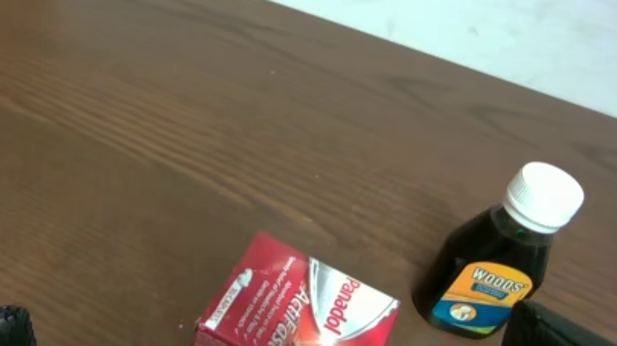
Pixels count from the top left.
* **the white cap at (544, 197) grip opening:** 31 mm
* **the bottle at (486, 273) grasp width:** 47 mm
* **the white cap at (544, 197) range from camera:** 231 mm
